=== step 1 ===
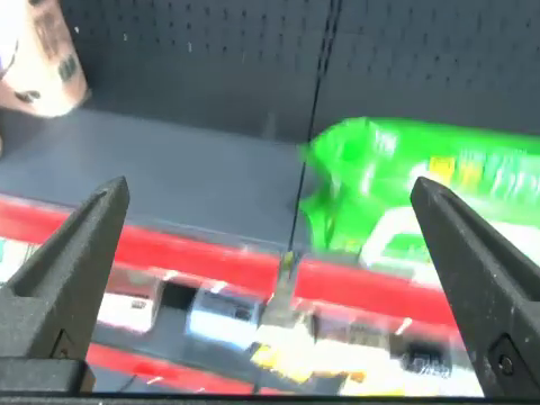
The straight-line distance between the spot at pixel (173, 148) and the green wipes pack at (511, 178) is 28 centimeters.
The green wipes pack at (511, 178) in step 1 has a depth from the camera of 24 centimeters.
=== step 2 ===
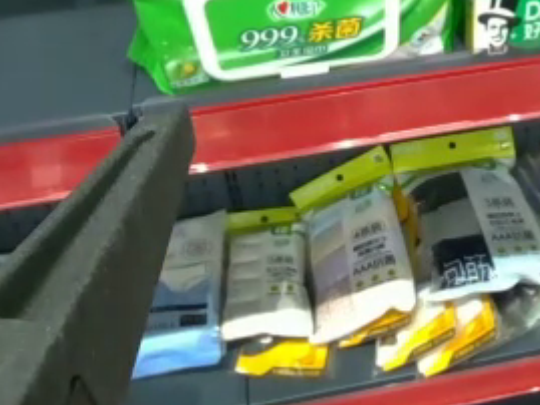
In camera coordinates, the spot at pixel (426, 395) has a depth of 84 centimeters.
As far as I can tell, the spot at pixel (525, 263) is 78 centimeters from the camera.
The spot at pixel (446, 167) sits 89 centimeters from the camera.
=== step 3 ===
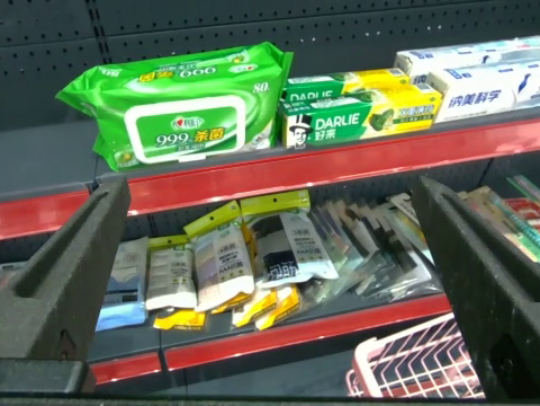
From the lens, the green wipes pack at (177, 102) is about 34 centimeters away.
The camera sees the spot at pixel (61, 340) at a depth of 8 centimeters.
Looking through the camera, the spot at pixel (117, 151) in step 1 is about 37 centimeters away.
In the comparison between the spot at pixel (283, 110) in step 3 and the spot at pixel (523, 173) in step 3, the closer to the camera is the spot at pixel (283, 110) in step 3.
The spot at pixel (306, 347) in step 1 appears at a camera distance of 64 centimeters.
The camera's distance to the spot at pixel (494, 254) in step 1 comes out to 10 centimeters.
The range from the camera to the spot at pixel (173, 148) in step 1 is 37 centimeters.
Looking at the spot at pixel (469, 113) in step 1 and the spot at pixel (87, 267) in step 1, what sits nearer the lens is the spot at pixel (87, 267) in step 1.
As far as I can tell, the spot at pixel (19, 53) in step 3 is 52 centimeters from the camera.
